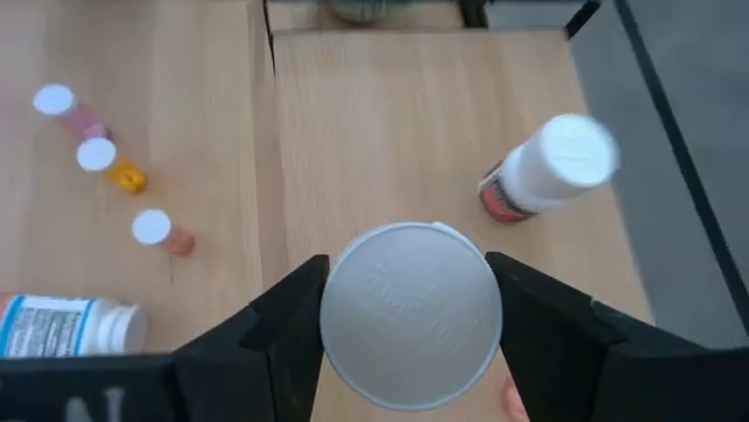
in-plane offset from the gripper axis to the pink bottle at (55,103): 24.8 cm to the left, then 3.2 cm up.
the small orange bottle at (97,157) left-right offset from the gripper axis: 21.2 cm to the left.
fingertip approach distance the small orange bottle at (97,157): 17.6 cm.
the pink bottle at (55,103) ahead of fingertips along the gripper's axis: 19.6 cm.
